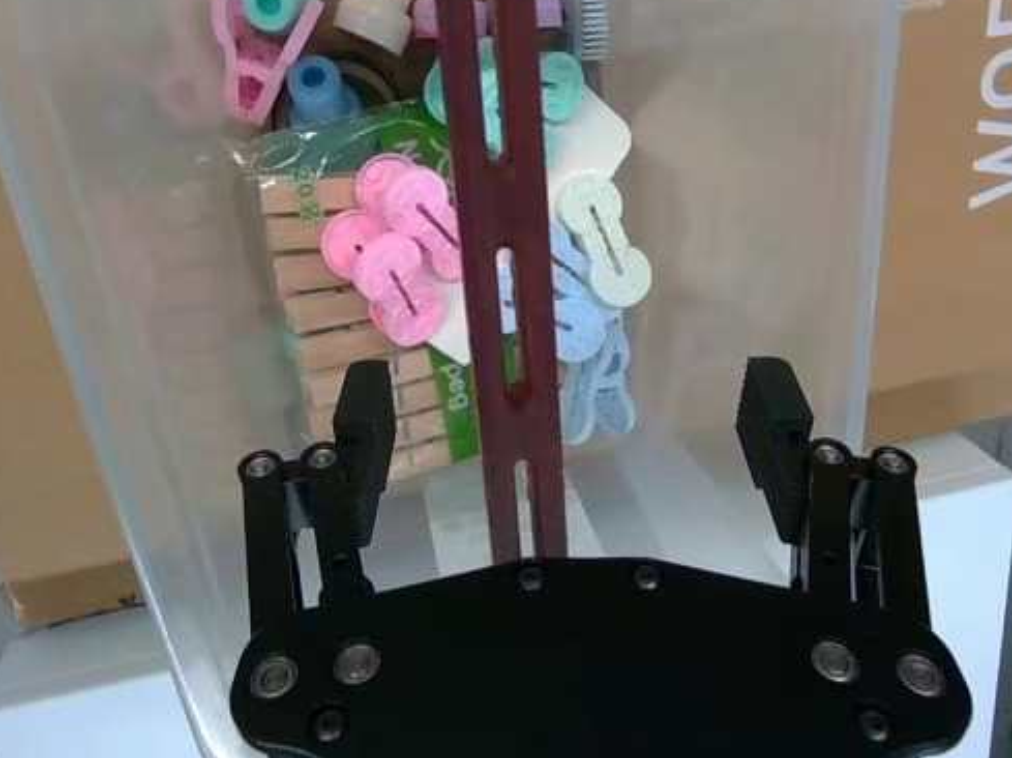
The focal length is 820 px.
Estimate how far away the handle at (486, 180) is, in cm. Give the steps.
Real size ≈ 1.7 cm
Edge pixels: (455, 183), (546, 176)
Size in the image = √((546 − 455)² + (183 − 176)²) = 91 px
Depth = focal length × real size ÷ size in the image = 820 × 1.7 ÷ 91 = 15.3 cm
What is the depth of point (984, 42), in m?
0.350
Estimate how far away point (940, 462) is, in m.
0.413
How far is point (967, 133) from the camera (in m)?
0.365
